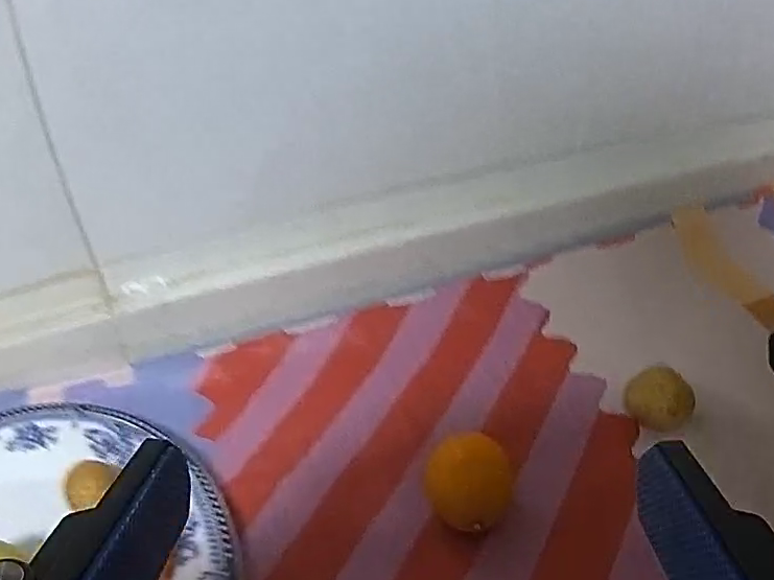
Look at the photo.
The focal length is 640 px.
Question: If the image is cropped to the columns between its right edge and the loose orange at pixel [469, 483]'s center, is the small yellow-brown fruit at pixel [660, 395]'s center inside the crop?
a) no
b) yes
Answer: b) yes

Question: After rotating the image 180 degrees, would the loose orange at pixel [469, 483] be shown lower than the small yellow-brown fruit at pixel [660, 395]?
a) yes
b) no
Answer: b) no

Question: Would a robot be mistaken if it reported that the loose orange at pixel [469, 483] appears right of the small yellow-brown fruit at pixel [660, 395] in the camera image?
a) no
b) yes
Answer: b) yes

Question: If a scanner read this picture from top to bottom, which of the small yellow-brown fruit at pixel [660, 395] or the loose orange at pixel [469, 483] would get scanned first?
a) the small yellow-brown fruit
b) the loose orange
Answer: a) the small yellow-brown fruit

